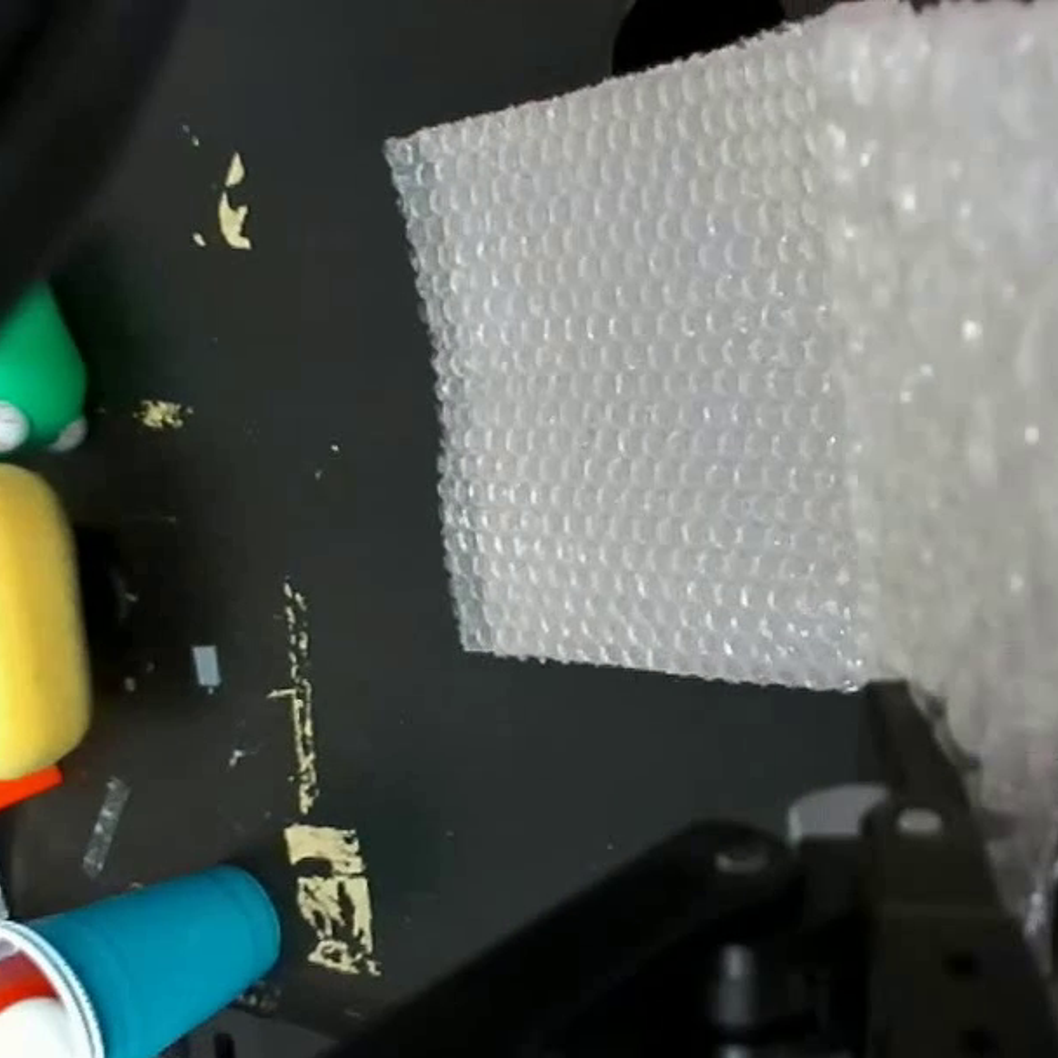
Prompt: Would the horizontal pixel coordinate of the centre be smaller than that of the teal cup?
Response: no

Prompt: To slide the teal cup away from the centre of the photo, which side of it should I push, right or left?
Response: right

